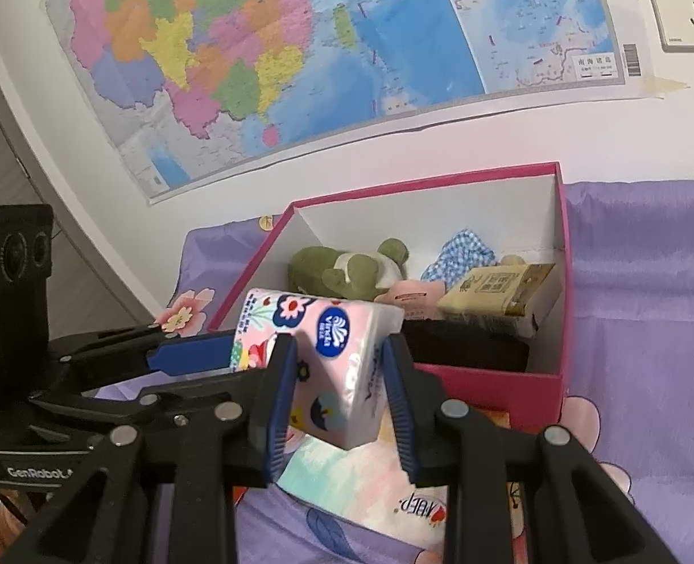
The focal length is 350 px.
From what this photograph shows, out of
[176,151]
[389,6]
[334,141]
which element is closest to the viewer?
[389,6]

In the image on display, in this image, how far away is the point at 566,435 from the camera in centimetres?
6.6

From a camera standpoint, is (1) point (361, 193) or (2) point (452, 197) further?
(1) point (361, 193)

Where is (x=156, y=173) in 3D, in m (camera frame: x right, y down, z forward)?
(-0.403, -0.223, 0.637)

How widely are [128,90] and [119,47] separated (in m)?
0.092

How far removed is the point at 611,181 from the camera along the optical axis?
0.827 ft

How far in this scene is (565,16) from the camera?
173 mm

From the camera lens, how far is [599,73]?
0.193 metres

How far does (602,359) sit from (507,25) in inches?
10.75

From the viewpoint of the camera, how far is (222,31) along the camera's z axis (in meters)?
0.322

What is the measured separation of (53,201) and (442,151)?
4.970 ft

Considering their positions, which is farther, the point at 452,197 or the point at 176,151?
the point at 176,151

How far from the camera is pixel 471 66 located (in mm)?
250

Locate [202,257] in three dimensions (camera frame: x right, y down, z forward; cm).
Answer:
(-28.8, -4.6, 65.6)

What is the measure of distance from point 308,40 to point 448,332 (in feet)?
1.015

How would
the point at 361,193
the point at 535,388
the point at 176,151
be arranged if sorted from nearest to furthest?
the point at 535,388 → the point at 361,193 → the point at 176,151

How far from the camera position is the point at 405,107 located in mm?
311

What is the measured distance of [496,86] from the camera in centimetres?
25.3

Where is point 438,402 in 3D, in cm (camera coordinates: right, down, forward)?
(2.3, 3.1, 8.5)

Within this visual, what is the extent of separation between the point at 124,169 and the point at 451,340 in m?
0.857

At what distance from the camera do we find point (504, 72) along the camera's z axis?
0.240 m

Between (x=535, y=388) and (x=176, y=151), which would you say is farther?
(x=176, y=151)

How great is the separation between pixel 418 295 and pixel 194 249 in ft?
1.760
